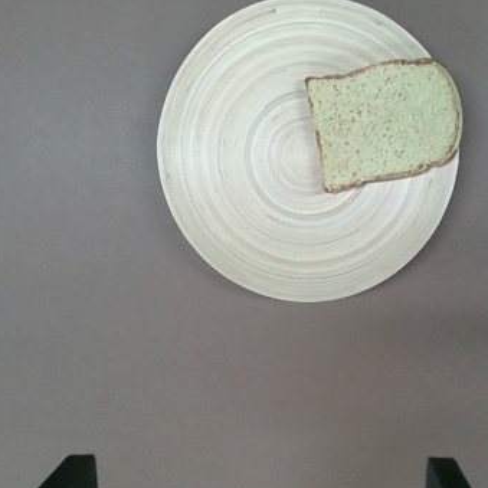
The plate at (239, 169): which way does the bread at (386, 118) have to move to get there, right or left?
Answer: left
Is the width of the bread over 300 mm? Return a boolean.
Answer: False
